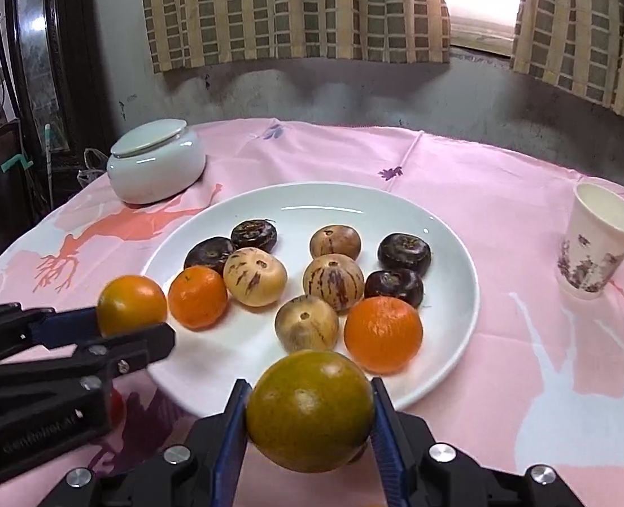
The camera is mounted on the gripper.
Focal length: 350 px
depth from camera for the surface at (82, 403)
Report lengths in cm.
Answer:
7.7cm
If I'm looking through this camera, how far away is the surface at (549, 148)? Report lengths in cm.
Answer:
75.8cm
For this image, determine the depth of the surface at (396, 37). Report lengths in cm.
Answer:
68.4cm
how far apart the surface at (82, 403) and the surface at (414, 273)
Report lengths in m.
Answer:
0.216m
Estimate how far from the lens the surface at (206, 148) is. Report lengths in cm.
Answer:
52.3cm
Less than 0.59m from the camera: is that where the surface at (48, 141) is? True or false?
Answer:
false
